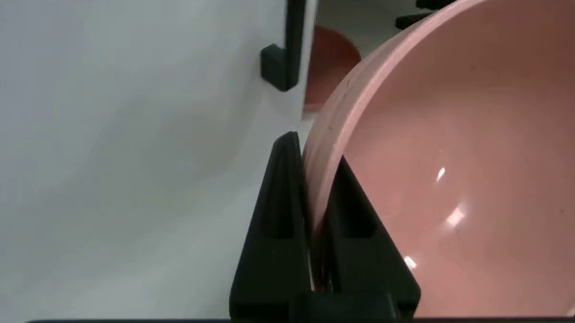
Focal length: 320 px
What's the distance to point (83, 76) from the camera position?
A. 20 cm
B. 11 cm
B
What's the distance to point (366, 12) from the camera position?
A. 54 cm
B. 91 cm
A
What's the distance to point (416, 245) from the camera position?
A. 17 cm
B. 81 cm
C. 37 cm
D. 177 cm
A
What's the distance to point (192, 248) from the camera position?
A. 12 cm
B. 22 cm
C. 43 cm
B
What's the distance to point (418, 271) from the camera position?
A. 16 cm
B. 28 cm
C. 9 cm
A
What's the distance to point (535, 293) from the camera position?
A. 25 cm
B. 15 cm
B
